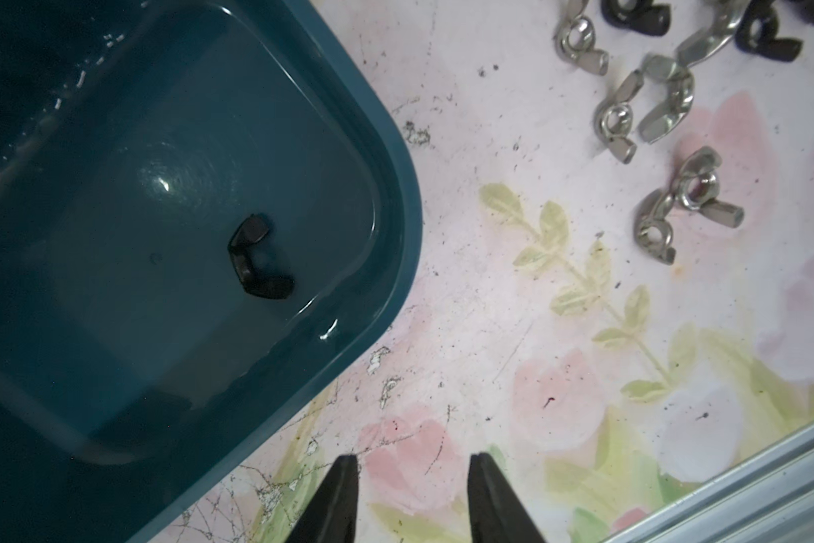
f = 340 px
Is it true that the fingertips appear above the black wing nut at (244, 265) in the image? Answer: no
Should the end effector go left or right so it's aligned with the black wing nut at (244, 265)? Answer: left
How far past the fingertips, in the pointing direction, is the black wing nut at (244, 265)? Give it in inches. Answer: approx. 3.5 in
